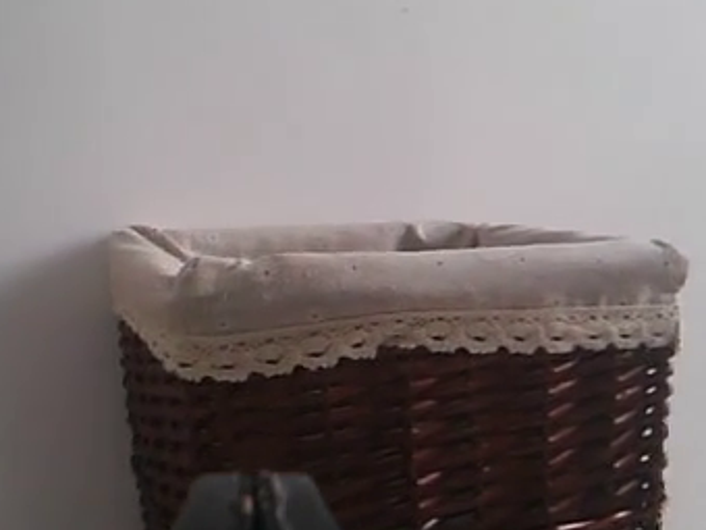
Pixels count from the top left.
Prompt: Out of the point at column 378, row 408 and the point at column 98, row 204, which one is the farther away?
Response: point at column 98, row 204

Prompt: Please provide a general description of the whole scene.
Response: A dark brown wicker basket stands in front of a plain, pale wall. Its rim is covered by a beige cloth liner with a lace trim along the lower edge. Part of a dark gripper is visible at the bottom of the view.

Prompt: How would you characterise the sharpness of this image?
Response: Somewhat soft and slightly blurry.

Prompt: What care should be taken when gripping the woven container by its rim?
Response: Grip gently to avoid snagging the fabric.

